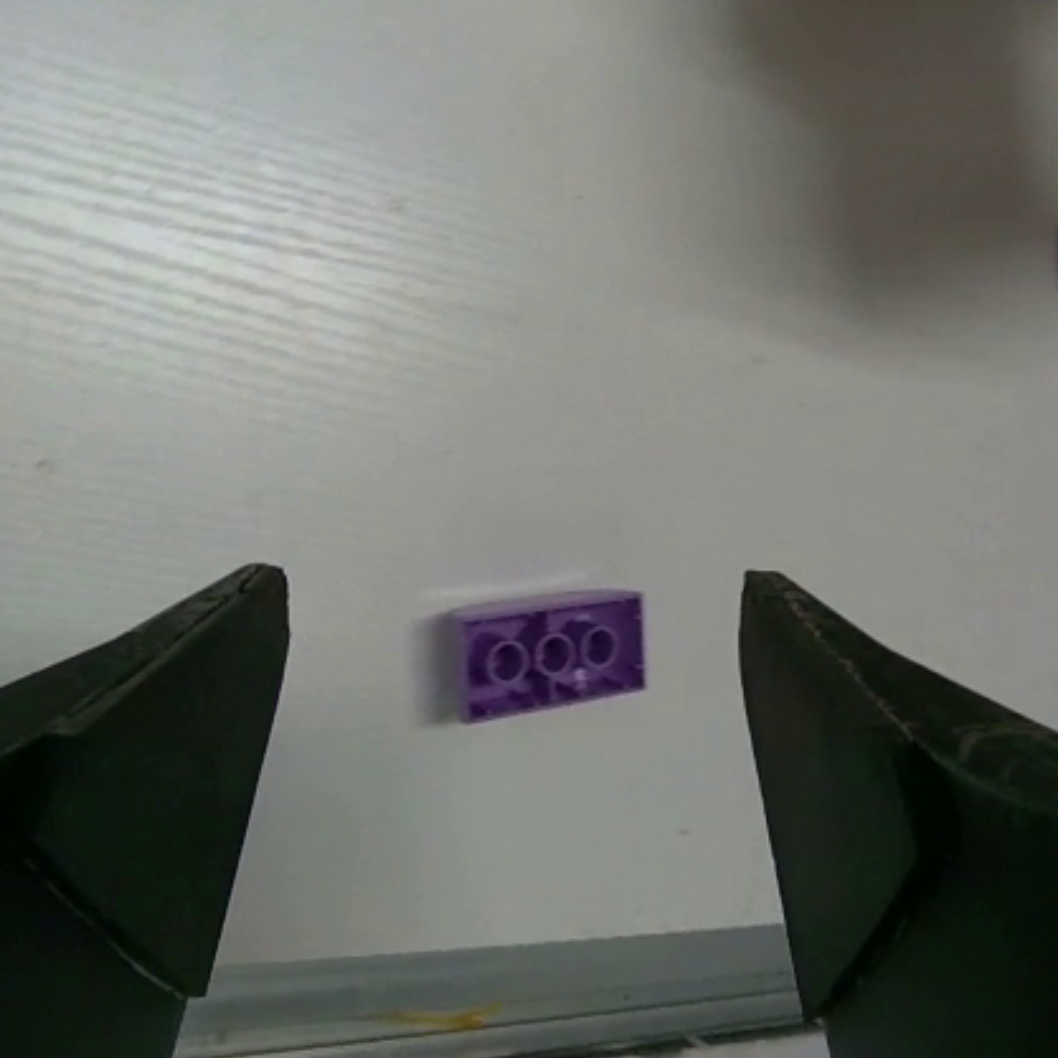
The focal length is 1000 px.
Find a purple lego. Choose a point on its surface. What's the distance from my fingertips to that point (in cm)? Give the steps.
Where the fingertips would meet: pixel (508, 591), depth ≈ 14.9 cm
Purple lego: pixel (544, 653), depth ≈ 30.7 cm
Forward = object depth - fingertip depth = 30.7 - 14.9 = 15.8 cm
Right of the fingertips ≈ 0.5 cm
Down from the fingertips ≈ 3.7 cm
Straight-line distance = sqrt(forward^2 + right^2 + down^2) = sqrt(15.8^2 + 0.5^2 + 3.7^2) = 16.2 cm
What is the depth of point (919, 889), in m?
0.08
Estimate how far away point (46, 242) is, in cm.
25.5
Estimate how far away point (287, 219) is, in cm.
28.4
